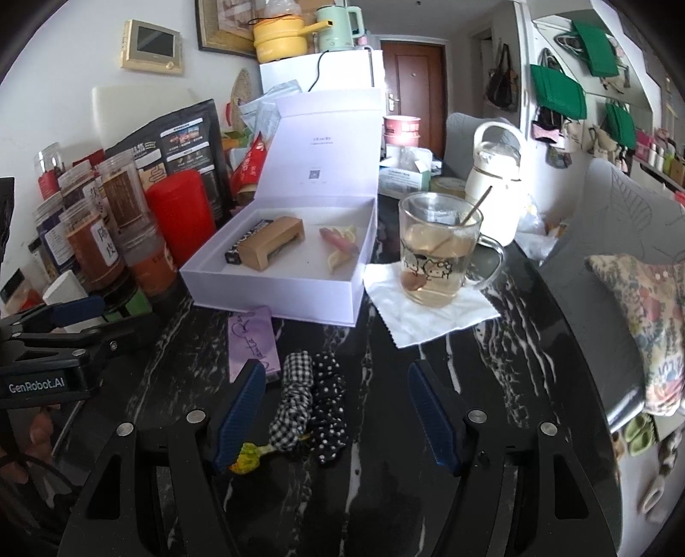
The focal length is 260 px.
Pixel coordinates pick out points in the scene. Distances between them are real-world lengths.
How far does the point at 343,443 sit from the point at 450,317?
178 mm

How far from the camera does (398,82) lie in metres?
2.790

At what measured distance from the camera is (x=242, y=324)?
272mm

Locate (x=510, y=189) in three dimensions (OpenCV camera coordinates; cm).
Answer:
(25.0, -14.7, 29.7)

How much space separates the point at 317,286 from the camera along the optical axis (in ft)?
0.838

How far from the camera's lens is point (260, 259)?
0.353m

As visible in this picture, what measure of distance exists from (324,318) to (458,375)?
5.93 inches

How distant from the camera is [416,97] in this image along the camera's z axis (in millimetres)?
2896

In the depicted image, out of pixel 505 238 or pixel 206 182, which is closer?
pixel 505 238

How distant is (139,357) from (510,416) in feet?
1.366

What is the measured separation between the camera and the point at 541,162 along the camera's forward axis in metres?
1.352

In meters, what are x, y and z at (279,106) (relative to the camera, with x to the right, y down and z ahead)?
(-0.124, -0.403, 0.459)

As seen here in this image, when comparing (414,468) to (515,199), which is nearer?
(414,468)

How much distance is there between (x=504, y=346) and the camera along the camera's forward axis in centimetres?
23.5

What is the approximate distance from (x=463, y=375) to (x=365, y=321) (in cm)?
11.9

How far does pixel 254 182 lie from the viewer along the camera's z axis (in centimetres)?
45.9

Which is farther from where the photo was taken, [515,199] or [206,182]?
[206,182]

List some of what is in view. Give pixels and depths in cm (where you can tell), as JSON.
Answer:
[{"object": "padded chair", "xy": [571, 293]}, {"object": "tan cardboard box", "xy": [269, 246], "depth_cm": 36.0}, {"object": "yellow lollipop", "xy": [246, 459], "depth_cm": 15.8}, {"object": "flat purple box", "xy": [251, 342], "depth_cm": 25.2}, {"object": "white bottle", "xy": [492, 184]}, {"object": "white napkin", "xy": [433, 312], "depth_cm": 28.1}]
